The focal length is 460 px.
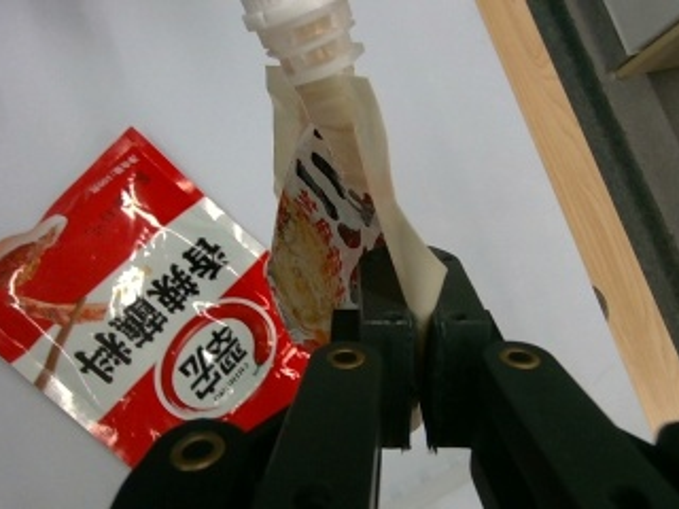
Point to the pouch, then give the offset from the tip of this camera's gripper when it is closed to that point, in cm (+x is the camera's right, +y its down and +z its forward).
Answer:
(319,223), offset (-2.0, -1.5, 2.0)

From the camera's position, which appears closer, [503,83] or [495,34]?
[503,83]

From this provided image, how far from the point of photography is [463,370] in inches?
3.03

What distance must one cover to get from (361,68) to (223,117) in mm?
128

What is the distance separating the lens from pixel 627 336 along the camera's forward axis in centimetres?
42.7

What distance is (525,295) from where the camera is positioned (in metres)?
0.385

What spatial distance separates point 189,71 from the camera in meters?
0.357

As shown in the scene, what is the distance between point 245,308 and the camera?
32.0cm

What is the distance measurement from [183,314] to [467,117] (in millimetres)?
294

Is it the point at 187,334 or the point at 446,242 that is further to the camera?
the point at 446,242

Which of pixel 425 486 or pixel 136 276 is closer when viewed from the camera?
pixel 136 276

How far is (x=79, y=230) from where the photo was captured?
0.294 meters

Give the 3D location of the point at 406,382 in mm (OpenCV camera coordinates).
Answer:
(12, 22, 79)

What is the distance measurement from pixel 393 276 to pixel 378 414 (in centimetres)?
4.0

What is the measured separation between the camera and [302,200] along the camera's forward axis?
13.3 cm

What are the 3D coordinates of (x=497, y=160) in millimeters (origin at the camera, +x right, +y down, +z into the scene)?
(144, -86, 412)

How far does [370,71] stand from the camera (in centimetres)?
39.9

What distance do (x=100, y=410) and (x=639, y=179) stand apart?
57.53 inches
